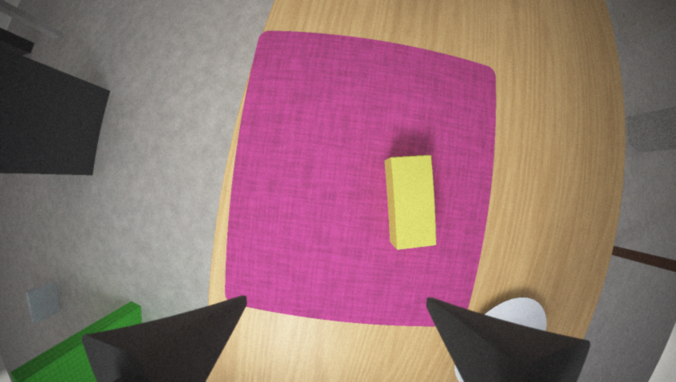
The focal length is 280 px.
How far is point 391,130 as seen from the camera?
1.321 feet

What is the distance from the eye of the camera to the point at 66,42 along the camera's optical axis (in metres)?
1.141

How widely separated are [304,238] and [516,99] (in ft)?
1.433

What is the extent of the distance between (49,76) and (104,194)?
73.3cm

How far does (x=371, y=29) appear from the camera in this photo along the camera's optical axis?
1.309ft

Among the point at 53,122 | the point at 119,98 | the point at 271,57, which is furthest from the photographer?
the point at 119,98

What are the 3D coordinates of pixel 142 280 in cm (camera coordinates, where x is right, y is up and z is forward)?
(-106.3, -48.7, 118.6)

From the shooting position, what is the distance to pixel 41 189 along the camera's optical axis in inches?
45.98

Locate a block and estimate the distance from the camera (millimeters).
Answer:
[410,201], 354 millimeters

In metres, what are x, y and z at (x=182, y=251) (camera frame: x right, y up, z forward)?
(-0.757, -0.298, 1.183)

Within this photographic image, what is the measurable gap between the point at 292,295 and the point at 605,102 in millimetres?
786

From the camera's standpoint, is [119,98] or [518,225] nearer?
[518,225]

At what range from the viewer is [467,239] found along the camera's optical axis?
40.7 centimetres

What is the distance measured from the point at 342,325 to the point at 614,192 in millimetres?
663

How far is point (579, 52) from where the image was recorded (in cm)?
40.1

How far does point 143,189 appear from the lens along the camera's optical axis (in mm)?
1174

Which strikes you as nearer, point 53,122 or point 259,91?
point 259,91

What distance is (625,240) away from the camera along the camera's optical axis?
1.200 metres
